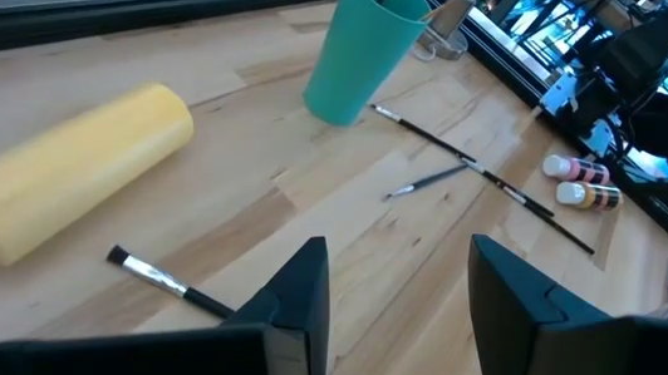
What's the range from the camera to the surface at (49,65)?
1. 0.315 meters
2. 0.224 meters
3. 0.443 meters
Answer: 1
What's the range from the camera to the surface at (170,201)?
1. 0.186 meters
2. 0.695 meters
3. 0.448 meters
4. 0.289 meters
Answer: 4
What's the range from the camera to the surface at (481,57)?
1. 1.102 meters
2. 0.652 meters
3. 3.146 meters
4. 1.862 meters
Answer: 2
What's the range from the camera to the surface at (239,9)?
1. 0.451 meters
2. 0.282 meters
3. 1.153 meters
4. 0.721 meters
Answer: 1
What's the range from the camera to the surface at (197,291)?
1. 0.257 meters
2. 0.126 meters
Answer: 1
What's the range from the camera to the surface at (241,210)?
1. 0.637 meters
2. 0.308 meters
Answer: 2
